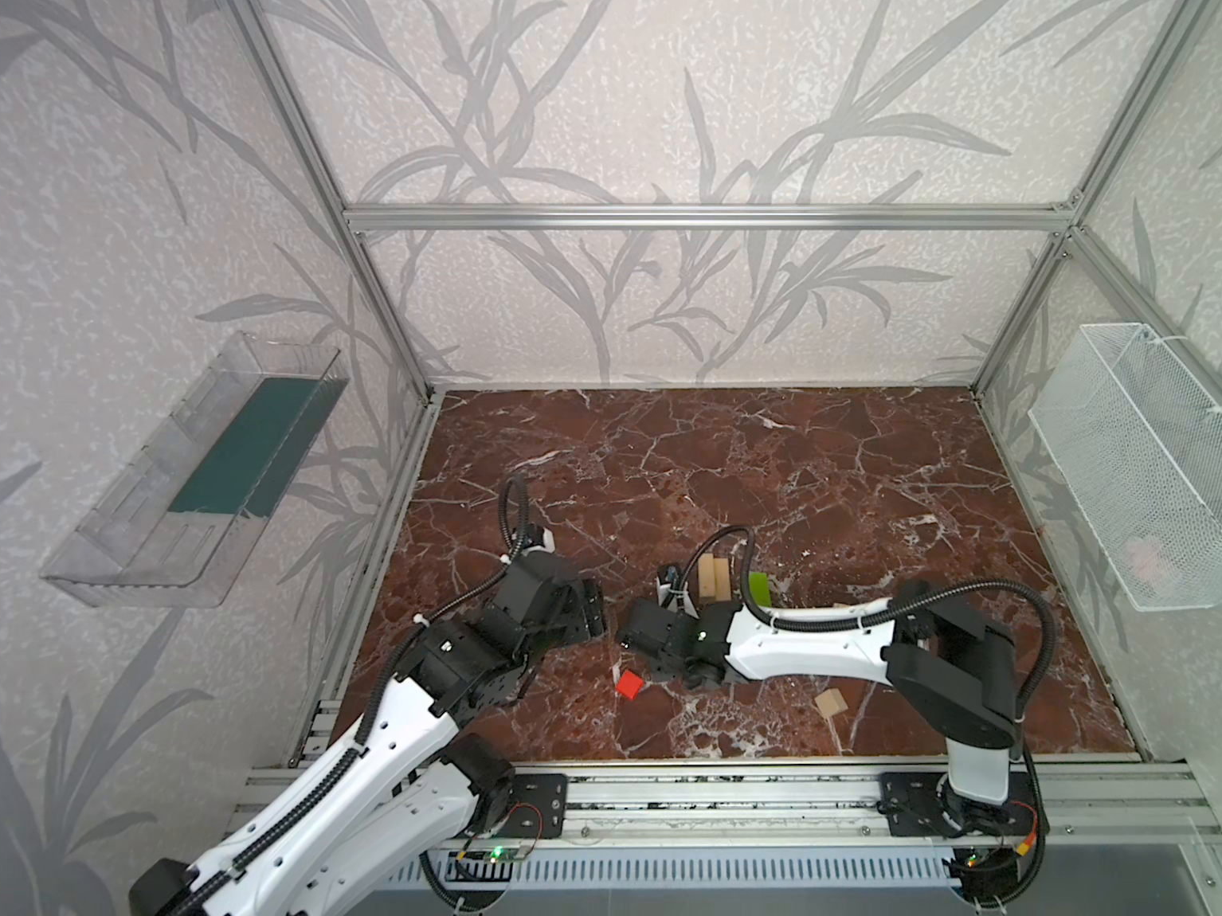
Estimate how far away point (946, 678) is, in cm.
46.0
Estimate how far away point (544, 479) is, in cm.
108.9
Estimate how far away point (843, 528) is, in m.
1.032
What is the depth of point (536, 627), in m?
0.575
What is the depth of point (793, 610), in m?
0.573
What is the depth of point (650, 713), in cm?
83.0
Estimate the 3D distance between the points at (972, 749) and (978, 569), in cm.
47.3
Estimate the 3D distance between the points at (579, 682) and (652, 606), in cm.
26.6
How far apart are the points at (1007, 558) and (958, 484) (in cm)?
15.8
